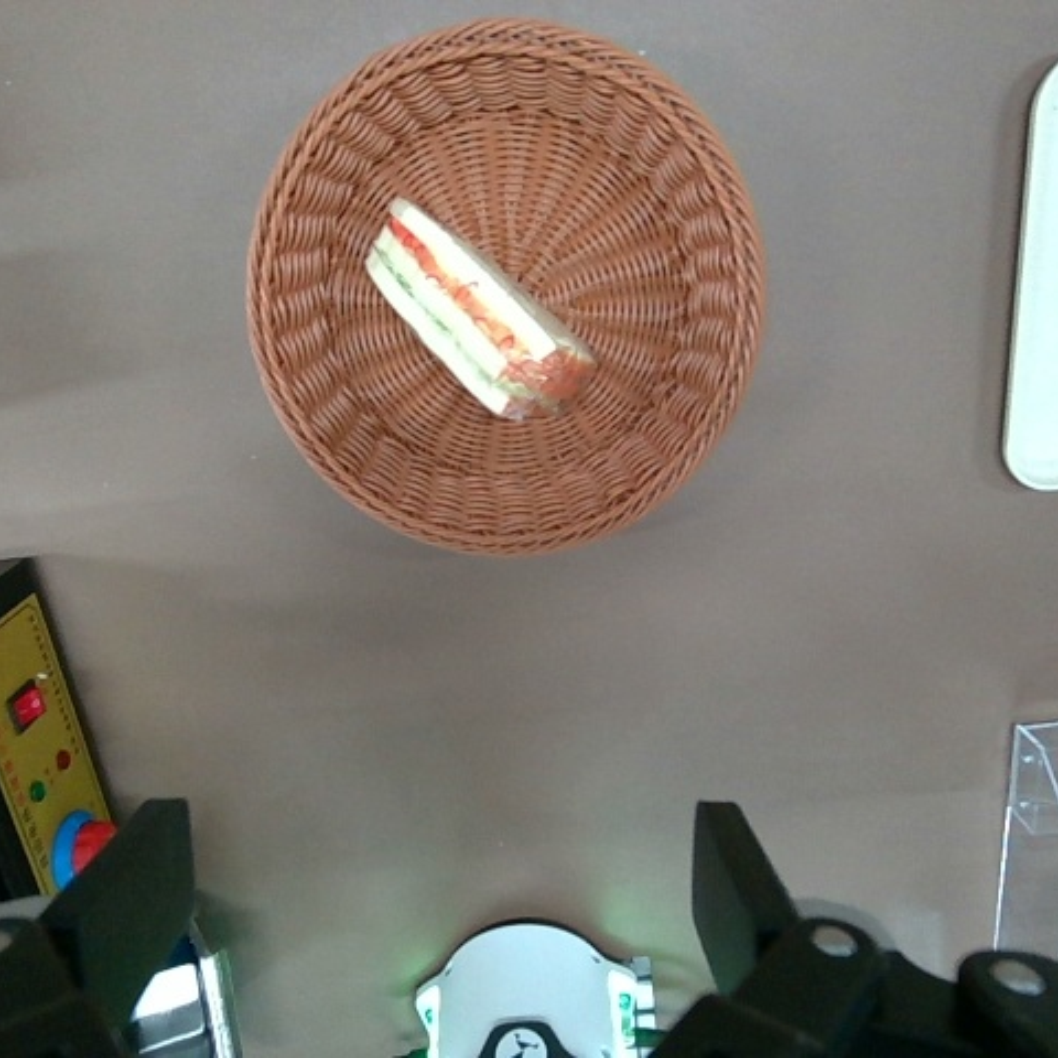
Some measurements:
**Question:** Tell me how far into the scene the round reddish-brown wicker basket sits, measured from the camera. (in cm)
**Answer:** approximately 53.7 centimetres

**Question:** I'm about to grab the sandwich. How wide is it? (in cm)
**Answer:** approximately 5.4 centimetres

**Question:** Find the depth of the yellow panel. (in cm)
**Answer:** approximately 57.4 centimetres

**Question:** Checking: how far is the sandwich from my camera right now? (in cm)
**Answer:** approximately 44.3 centimetres

